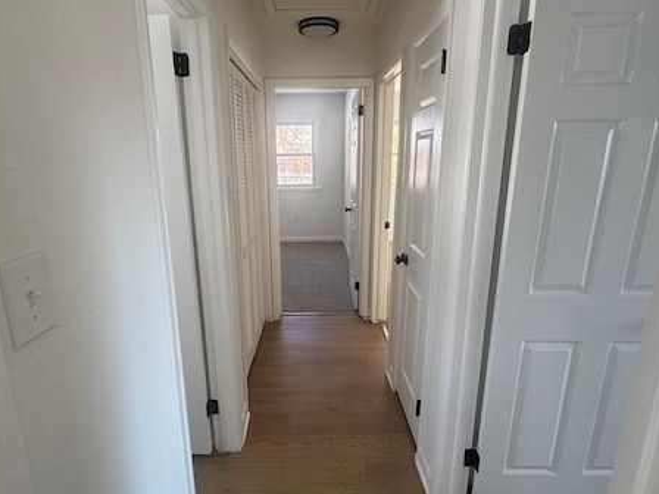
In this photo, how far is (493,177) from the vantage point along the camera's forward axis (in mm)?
1242

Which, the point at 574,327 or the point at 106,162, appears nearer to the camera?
the point at 106,162

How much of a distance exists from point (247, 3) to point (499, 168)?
6.10ft

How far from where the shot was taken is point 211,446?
1.81 m

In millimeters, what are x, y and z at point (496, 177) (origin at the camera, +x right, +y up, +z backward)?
(546, 232, -1241)

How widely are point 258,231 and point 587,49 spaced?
222 cm

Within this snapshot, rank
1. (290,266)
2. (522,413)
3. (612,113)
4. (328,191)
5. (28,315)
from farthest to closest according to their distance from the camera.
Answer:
(328,191) > (290,266) > (522,413) > (612,113) > (28,315)

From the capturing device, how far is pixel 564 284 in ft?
4.30

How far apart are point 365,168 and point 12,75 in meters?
2.61

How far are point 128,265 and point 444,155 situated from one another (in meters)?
1.14

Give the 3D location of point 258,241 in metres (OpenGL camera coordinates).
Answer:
(-0.57, 0.04, -2.86)

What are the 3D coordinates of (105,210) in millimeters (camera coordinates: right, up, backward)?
(-462, 75, -728)

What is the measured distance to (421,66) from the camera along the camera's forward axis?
1.75 m

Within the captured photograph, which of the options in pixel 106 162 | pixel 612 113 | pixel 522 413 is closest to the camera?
pixel 106 162

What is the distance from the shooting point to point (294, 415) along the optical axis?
2120 millimetres

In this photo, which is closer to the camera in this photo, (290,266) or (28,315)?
(28,315)

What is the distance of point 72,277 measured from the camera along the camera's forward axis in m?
0.63

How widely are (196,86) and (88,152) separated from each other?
0.88m

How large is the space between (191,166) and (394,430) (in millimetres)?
1710

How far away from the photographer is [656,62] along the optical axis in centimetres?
113

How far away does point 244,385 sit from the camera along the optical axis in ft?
6.80

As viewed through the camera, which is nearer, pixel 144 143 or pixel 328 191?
pixel 144 143

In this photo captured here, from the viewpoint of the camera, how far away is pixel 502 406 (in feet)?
4.72
